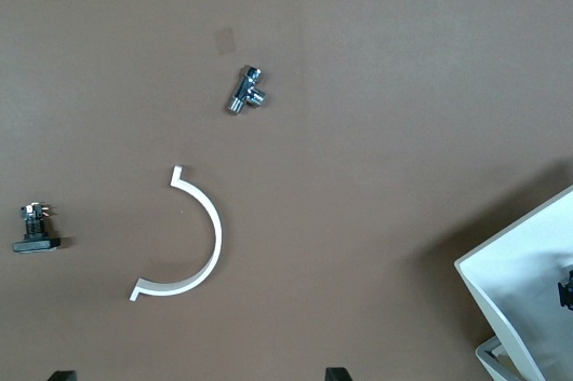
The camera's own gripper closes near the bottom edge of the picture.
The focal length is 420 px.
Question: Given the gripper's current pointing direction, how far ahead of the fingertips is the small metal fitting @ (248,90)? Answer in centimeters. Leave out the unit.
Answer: 37.3

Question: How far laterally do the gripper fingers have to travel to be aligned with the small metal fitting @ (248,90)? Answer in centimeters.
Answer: right 3.2

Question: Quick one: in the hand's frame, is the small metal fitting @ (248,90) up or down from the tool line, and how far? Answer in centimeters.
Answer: up 19.2

